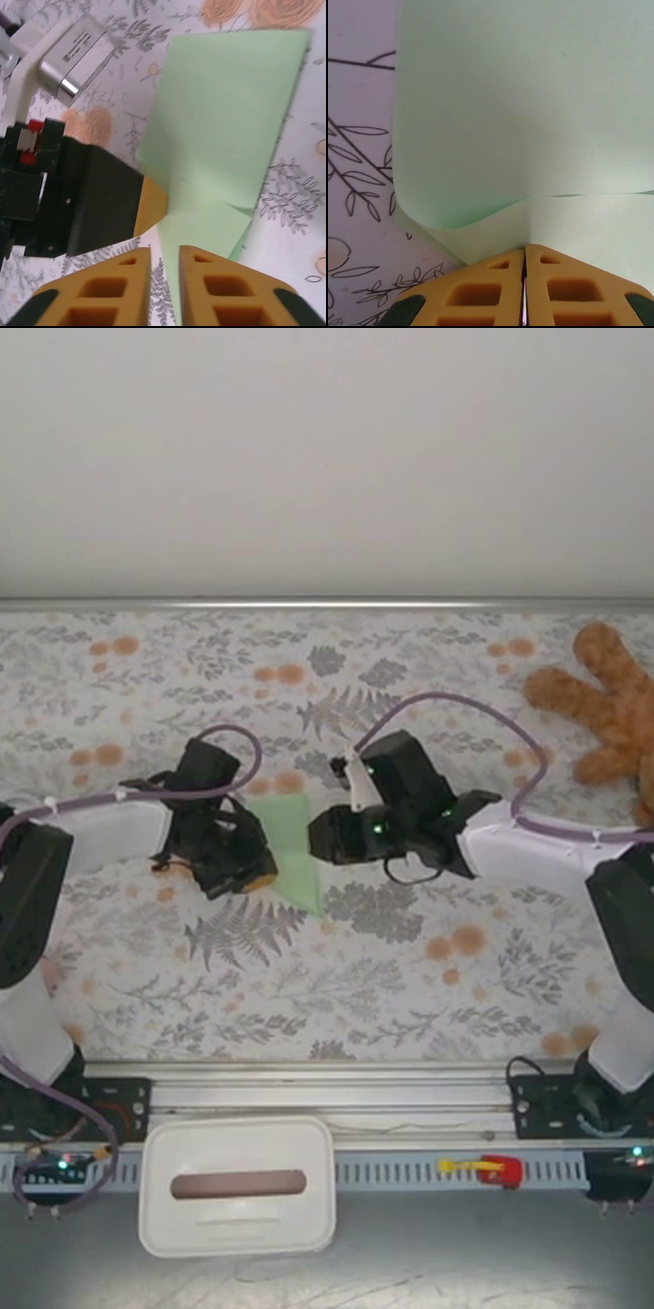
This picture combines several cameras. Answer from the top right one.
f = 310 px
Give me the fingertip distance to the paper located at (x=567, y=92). 5.3 centimeters.
